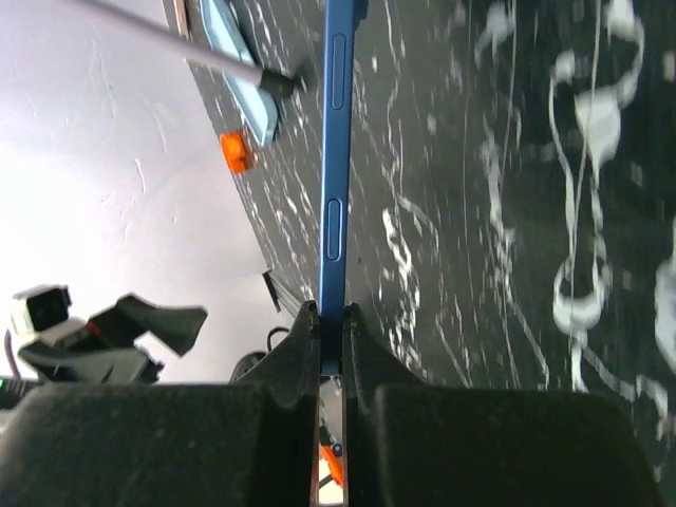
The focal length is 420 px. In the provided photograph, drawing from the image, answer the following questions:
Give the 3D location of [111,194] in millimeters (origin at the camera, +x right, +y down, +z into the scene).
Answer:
(-392, -108, 709)

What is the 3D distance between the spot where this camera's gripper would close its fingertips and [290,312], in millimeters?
662

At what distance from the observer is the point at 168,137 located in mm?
722

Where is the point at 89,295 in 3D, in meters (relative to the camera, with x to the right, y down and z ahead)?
(-0.447, 0.067, 0.736)

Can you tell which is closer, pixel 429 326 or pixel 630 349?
pixel 630 349

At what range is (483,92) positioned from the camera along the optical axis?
155mm

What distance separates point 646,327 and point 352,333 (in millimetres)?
101

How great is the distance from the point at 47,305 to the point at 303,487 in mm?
468

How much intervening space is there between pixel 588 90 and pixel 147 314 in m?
0.46

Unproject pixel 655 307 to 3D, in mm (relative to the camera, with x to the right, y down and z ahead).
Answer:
(100, 16, 130)

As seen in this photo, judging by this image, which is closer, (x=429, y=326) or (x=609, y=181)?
(x=609, y=181)

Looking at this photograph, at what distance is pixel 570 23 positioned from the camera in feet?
0.38

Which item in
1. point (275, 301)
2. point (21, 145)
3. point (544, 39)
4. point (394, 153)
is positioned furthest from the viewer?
point (275, 301)

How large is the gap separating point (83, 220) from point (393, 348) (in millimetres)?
607

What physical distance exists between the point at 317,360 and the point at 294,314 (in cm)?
70.0

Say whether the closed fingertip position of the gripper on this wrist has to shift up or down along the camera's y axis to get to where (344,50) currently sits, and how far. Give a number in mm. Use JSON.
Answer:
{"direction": "up", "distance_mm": 70}

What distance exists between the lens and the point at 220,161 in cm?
76.5

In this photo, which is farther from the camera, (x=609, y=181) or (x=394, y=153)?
(x=394, y=153)

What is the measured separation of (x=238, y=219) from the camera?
809 millimetres

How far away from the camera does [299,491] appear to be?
5.9cm

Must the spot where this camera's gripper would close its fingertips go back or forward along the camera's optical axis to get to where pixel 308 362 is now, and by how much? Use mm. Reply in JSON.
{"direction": "back", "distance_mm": 57}

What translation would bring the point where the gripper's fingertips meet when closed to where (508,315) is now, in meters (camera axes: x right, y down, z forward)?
(0.083, 0.008, 0.050)

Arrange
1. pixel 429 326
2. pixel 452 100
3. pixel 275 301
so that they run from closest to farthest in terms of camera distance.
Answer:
pixel 452 100 → pixel 429 326 → pixel 275 301

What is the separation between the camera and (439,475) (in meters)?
0.03

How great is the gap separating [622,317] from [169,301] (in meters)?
0.79

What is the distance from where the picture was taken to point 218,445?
31 mm

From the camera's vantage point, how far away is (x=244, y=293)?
85.8 centimetres
